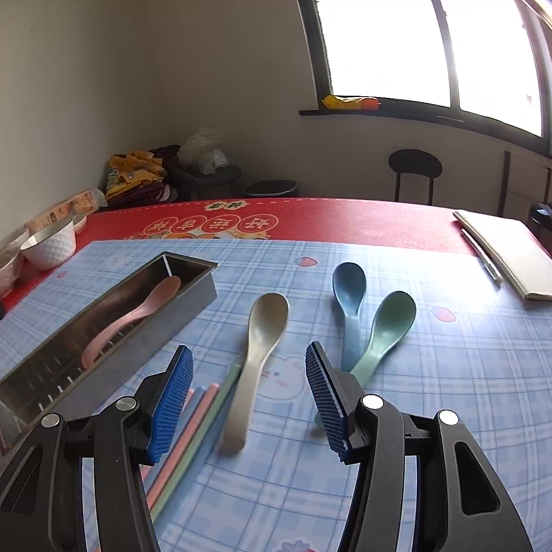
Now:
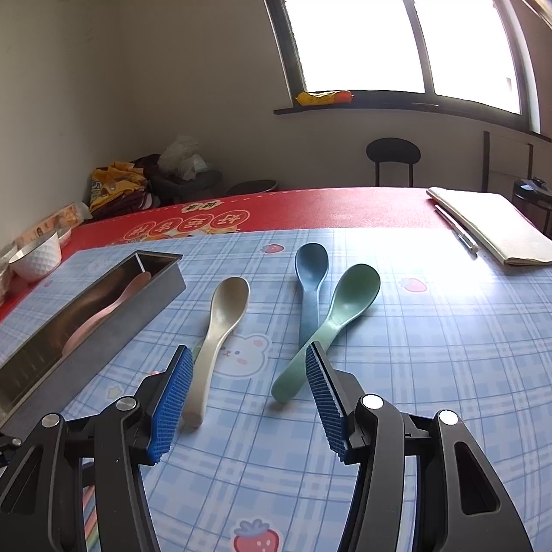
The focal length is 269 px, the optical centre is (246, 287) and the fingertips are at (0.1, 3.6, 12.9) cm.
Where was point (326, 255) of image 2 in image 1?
[363, 277]
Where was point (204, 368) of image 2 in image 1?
[248, 392]
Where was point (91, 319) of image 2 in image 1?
[115, 323]
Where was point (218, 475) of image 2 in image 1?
[261, 499]
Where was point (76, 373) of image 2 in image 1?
[101, 384]
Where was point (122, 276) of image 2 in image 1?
[148, 278]
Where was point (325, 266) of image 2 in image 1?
[363, 288]
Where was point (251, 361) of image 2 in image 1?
[291, 384]
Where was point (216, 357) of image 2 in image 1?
[259, 379]
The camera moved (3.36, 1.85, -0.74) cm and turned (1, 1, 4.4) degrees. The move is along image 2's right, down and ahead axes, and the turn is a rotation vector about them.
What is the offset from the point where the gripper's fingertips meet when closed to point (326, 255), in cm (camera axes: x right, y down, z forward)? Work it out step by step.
Match in image 1: (363, 277)
Lens distortion: too large to triangulate
Depth by eye ≈ 27.2 cm
Right of the camera ≈ 8.4 cm
Down from the camera ≈ -3.4 cm
From the fingertips = (right, down, depth) − fingertips = (8.4, -3.4, 27.2) − (0.1, 3.6, 12.9) = (8.3, -7.0, 14.3) cm
Between the fingers? no
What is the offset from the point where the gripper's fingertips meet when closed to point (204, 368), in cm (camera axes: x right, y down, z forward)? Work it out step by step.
Match in image 1: (248, 392)
Lens distortion: small
With the camera's turn undone = (248, 392) rotated by (-1, -1, -4.4) degrees = (252, 397)
Parallax in x = 252 − 204 = 48 px
Pixels from centre = 252 − 246 = 6 px
Depth = (focal length × move right − pixels from centre × move ahead) / parallax = (269 × 3.36 − 6 × (-0.74)) / 48 = (903.84 − (-4.44)) / 48 = 908.28 / 48 = 18.9 cm
Right of the camera ≈ -3.1 cm
Down from the camera ≈ 5.9 cm
From the fingertips = (right, down, depth) − fingertips = (-3.1, 5.9, 18.9) − (0.1, 3.6, 12.9) = (-3.2, 2.3, 6.0) cm
Between the fingers? no
